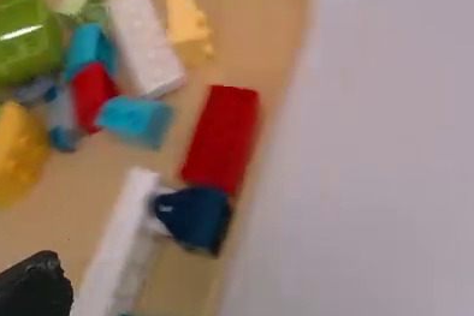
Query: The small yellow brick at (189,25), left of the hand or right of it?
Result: Left
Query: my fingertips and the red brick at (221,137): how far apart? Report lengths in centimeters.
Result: 18.9 centimeters
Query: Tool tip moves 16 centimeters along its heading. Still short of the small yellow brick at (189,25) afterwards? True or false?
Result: True
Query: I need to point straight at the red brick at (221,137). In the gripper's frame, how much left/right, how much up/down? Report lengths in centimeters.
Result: Left: 4.2 centimeters, down: 6.4 centimeters
